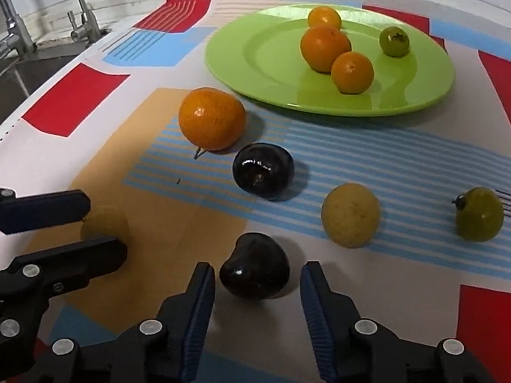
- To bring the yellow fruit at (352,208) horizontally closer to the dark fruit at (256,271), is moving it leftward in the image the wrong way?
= no
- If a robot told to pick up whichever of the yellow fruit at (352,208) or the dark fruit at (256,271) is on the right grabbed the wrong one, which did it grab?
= the dark fruit
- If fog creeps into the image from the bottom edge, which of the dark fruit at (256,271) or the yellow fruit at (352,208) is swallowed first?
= the dark fruit
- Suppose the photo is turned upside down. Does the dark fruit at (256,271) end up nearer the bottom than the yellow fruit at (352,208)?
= no
